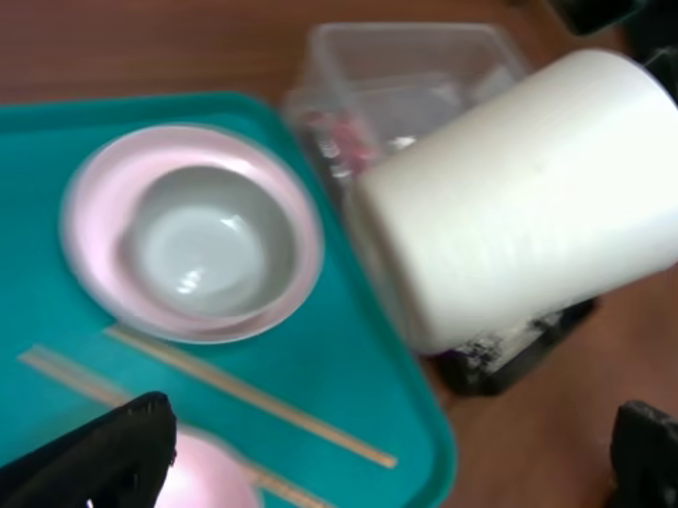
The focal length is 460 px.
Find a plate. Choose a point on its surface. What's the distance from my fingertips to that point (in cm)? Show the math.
Where the fingertips would meet: pixel (391, 417), depth: about 9.5 cm
Plate: pixel (98, 268), depth: about 30.9 cm
Ahead = object depth - fingertip depth = 30.9 - 9.5 = 21.4 cm
Right of the fingertips: about -20.1 cm
Down from the fingertips: about -2.5 cm
Straight-line distance = sqrt(ahead^2 + right^2 + down^2) = sqrt(21.4^2 + (-20.1)^2 + (-2.5)^2) = 29.5 cm
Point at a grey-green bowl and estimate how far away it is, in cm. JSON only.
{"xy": [204, 247], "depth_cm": 36.3}
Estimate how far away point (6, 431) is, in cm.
25.9
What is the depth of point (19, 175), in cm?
31.4
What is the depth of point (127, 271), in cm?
32.3
